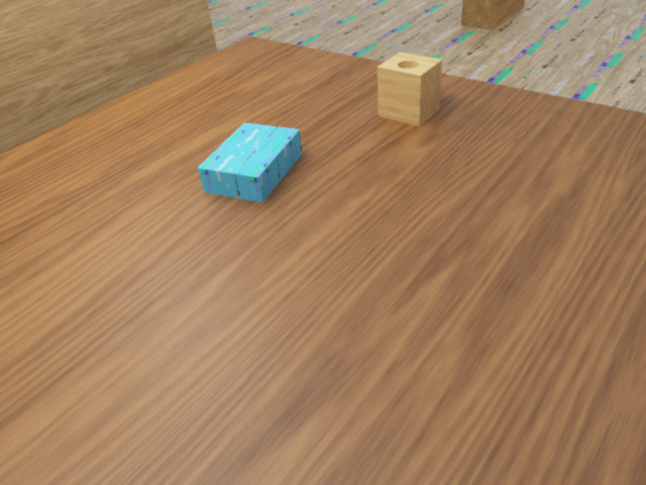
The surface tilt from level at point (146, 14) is 90 degrees.
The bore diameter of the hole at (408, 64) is 3 cm.
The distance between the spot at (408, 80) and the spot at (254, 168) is 26 cm.
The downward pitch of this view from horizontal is 39 degrees.
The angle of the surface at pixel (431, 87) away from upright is 0 degrees.
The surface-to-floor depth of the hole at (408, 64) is 1 cm.
